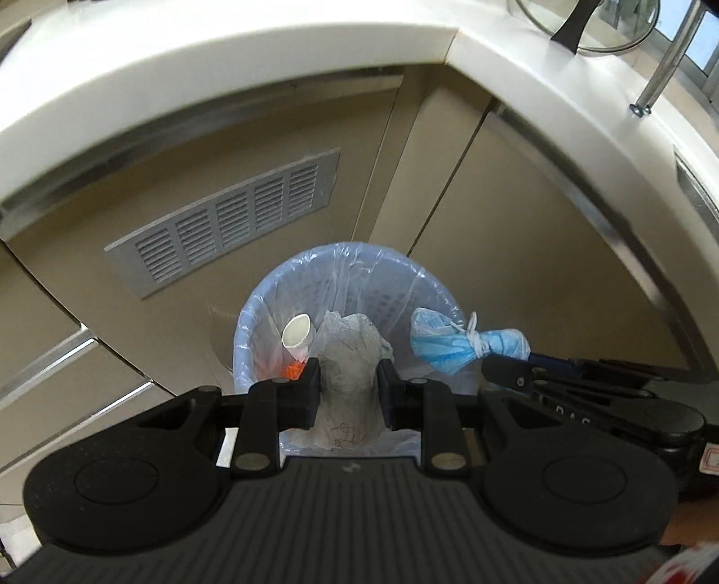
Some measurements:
In terms of distance to the camera, between the lined trash bin at <341, 287> and point <221, 365> the larger belongs to point <221, 365>.
Of point <128, 57> and point <210, 248>, the one sitting further away is point <210, 248>.
The depth of point <161, 536> is 3.6 cm.
The estimated depth of point <161, 37> from the camera is 12.7 cm.
